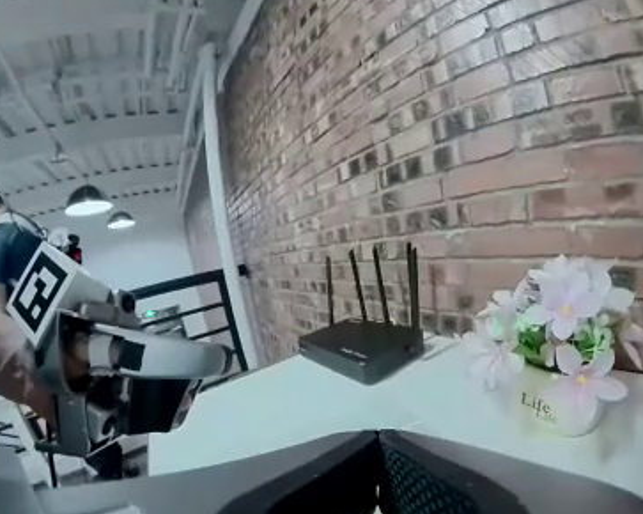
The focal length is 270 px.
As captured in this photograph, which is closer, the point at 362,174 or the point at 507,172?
the point at 507,172

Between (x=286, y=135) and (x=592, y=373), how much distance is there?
1203 millimetres

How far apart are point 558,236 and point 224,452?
609 millimetres

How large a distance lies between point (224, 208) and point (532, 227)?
1.665 meters

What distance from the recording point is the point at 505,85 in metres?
0.367

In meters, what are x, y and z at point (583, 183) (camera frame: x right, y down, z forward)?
(0.384, -0.130, 0.282)

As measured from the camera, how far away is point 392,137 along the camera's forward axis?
619mm

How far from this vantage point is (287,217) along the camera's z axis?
119.6cm

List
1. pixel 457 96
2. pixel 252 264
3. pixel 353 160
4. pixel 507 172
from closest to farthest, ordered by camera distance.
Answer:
pixel 507 172, pixel 457 96, pixel 353 160, pixel 252 264

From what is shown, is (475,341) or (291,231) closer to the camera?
(475,341)

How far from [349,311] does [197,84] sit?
2321 mm

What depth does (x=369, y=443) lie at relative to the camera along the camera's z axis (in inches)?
3.42

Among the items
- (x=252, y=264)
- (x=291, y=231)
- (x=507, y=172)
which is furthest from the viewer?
(x=252, y=264)

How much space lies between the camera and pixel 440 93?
48.7 cm

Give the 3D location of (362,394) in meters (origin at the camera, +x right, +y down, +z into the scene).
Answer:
(0.061, 0.225, 0.396)

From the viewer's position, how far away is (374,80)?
643mm

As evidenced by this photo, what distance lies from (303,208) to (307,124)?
0.308 metres

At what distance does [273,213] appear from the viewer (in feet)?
4.361

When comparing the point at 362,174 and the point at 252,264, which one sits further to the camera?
the point at 252,264

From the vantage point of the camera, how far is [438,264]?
0.552 metres

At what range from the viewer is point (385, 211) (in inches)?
26.57

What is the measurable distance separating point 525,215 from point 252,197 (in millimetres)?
1450

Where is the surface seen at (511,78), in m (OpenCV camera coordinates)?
(0.309, -0.329, 0.355)
